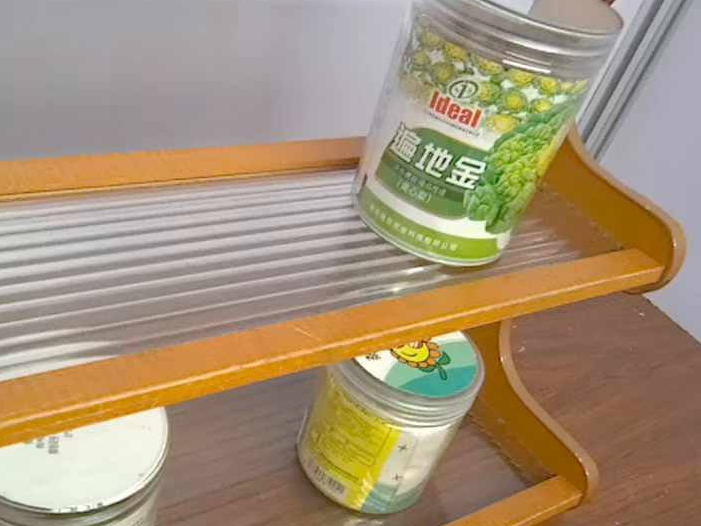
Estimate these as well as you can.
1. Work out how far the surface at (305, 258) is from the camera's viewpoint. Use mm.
302 millimeters
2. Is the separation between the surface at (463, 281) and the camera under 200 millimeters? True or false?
False
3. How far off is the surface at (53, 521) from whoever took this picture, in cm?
21.8 centimeters
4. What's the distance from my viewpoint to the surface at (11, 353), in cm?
20.8 centimeters
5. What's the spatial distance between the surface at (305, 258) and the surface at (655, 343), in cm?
47.1 centimeters
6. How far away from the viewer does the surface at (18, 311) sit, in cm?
22.4 centimeters
